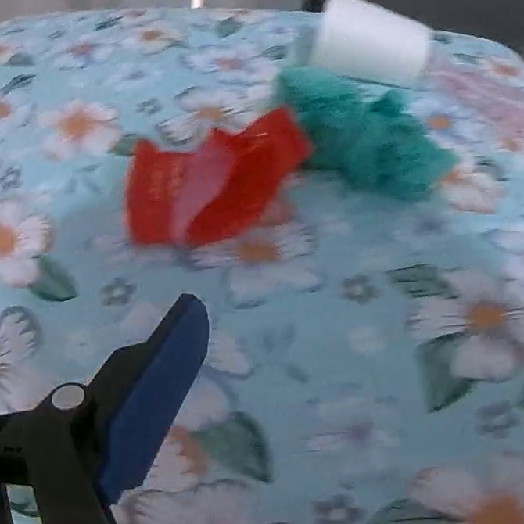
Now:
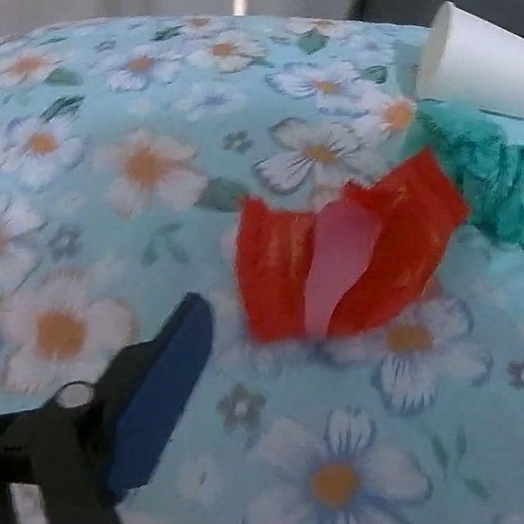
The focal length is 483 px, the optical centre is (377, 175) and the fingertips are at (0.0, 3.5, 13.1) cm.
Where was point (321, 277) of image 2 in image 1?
[186, 199]
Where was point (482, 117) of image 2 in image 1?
[338, 79]
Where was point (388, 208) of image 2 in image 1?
[247, 149]
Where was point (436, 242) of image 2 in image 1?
[281, 174]
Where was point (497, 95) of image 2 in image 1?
[376, 66]
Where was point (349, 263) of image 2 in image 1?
[207, 188]
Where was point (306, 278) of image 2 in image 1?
[178, 200]
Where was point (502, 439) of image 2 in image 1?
[326, 339]
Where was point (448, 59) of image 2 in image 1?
[328, 36]
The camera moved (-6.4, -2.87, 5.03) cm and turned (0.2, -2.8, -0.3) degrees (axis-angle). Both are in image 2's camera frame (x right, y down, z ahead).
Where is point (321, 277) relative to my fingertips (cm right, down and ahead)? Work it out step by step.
Match in image 1: (186, 199)
Lens distortion: too large to triangulate
Depth by eye ≈ 18.6 cm
Right of the camera = (x - centre x) · depth / focal length = (321 - 377) · 18.6 / 483 = -2.2 cm
Down from the camera = (y - centre y) · depth / focal length = (277 - 175) · 18.6 / 483 = 3.9 cm
Offset = (right, down, depth) - fingertips = (-2.2, 3.9, 18.6) - (0.0, 3.5, 13.1) = (-2.2, 0.4, 5.5) cm
Between the fingers? no
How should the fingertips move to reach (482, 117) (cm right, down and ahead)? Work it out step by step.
Match in image 1: (338, 79)
Lens distortion: small
Corrected for the turn = (338, 79) rotated by (-0.2, 2.8, 0.3) degrees = (362, 81)
Parallax in x = 362 - 482 = -120 px
Pixels from centre = 362 - 377 = -15 px
Depth = (focal length · move right - pixels from centre · move ahead) / parallax = (483 · (-6.4) - (-15) · 5.03) / (-120) = (-3091.2 - (-75.45)) / (-120) = -3015.75 / (-120) = 25.1 cm
Right of the camera ≈ 5.6 cm
Down from the camera ≈ -3.1 cm
Offset = (right, down, depth) - fingertips = (5.6, -3.1, 25.1) - (0.0, 3.5, 13.1) = (5.6, -6.6, 12.0) cm
Between the fingers? no
